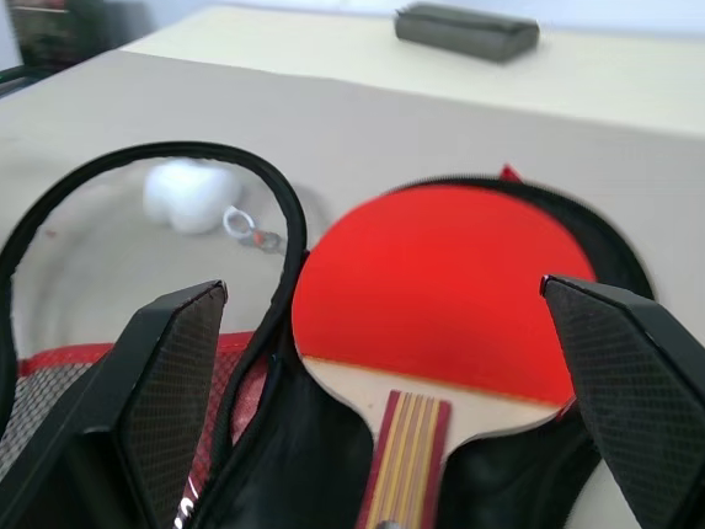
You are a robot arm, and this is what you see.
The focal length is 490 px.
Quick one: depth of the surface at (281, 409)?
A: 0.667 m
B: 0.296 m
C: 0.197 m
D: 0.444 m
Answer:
C: 0.197 m
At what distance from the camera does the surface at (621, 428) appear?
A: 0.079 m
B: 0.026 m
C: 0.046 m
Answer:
A: 0.079 m
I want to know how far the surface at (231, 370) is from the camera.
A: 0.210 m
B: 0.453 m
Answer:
A: 0.210 m
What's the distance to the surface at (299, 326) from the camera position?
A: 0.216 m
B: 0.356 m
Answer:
A: 0.216 m
